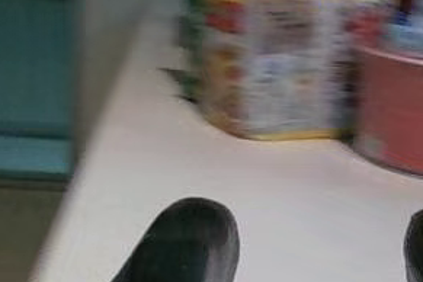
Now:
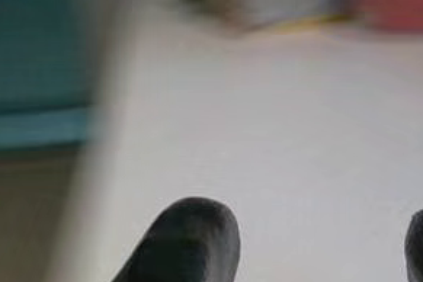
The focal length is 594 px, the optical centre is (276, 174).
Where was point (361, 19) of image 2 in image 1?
[369, 143]
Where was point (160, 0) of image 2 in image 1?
[151, 68]
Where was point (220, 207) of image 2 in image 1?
on the gripper
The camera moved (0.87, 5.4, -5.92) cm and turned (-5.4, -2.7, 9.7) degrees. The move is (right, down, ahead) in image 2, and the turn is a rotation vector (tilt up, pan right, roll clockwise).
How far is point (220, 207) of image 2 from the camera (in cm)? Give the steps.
Match in image 1: it moves with the camera, so can't triangulate
Depth ~ 9.8 cm
